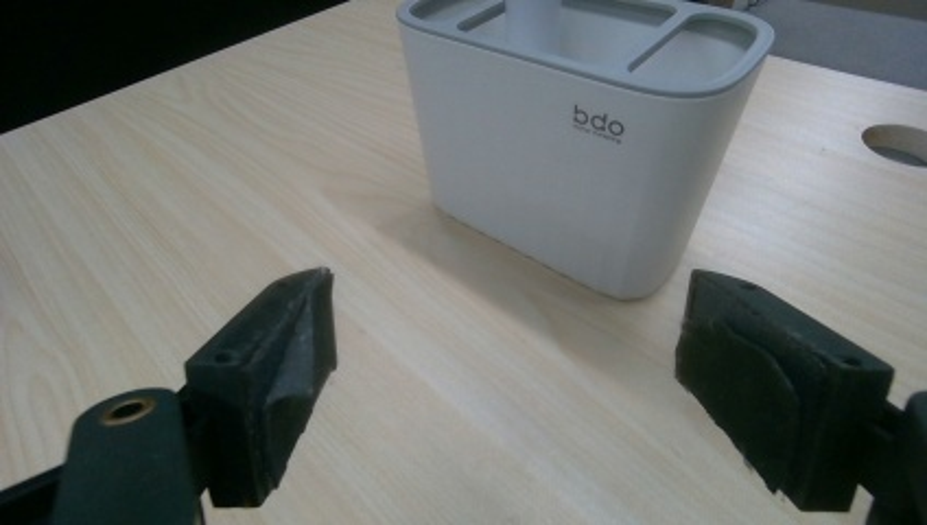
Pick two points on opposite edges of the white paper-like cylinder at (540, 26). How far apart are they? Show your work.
True size ~ 2.2 cm
Opposite edges: (508, 26), (558, 26)
Size in pixels = 558 - 508 = 50 px
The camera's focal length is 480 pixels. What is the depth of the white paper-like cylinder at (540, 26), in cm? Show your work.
Depth = focal length * true size / size in pixels = 480 * 2.2 / 50 = 21.1 cm
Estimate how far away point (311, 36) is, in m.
0.491
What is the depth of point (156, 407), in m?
0.062
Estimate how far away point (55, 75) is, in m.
0.465
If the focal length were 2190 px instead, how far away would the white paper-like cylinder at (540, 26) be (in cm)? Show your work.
Depth = focal length * true size / size in pixels = 2190 * 2.2 / 50 = 96.4 cm
